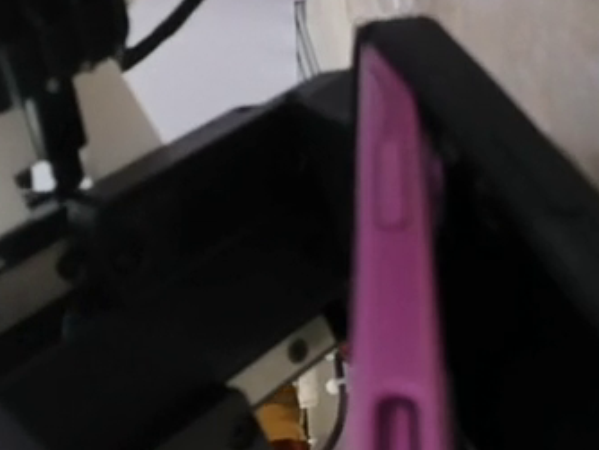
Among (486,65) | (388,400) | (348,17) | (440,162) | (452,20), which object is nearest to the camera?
(388,400)

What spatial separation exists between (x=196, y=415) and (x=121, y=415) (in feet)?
0.048

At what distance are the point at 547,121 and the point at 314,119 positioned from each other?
54mm

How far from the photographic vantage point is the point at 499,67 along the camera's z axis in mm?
223

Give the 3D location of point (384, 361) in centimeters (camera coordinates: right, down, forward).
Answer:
(0.7, 1.1, 7.4)

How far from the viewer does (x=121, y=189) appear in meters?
0.170

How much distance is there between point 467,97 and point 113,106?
0.105m

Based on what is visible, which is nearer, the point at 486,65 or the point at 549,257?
the point at 549,257

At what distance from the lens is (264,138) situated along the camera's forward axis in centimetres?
18.5

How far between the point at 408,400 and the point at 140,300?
111mm

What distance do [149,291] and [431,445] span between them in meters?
0.116

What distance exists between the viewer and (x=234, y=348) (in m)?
0.191

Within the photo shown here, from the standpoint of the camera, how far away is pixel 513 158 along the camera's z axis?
10.1 cm

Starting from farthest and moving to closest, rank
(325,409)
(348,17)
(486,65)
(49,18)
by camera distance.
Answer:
(325,409) → (348,17) → (486,65) → (49,18)

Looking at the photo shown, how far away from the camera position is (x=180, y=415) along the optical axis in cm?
18.1

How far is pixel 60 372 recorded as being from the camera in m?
0.170

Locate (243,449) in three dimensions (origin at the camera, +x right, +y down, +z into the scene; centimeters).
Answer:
(-1.2, 4.6, 18.7)

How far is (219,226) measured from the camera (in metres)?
0.182

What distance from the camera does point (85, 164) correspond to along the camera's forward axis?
0.194 m

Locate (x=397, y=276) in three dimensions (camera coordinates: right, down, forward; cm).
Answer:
(0.9, 0.5, 8.4)

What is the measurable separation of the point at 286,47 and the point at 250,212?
1.787ft

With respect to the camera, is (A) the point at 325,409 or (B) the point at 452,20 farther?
(A) the point at 325,409

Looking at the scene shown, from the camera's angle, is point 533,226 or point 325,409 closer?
point 533,226
